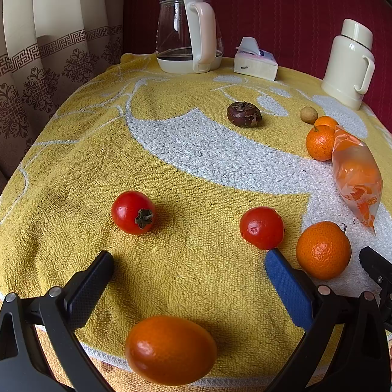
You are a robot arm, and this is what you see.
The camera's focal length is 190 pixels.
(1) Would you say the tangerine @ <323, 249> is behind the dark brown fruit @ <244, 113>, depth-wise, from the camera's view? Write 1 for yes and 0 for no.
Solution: 0
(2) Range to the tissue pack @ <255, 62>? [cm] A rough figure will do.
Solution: 30 centimeters, roughly.
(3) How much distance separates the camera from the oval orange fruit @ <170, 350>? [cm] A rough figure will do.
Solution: Looks like 5 centimeters.
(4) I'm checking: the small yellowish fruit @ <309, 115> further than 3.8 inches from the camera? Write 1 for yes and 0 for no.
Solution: 1
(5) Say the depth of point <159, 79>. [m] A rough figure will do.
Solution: That's 0.29 meters.
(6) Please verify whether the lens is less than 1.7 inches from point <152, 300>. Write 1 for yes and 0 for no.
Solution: 0
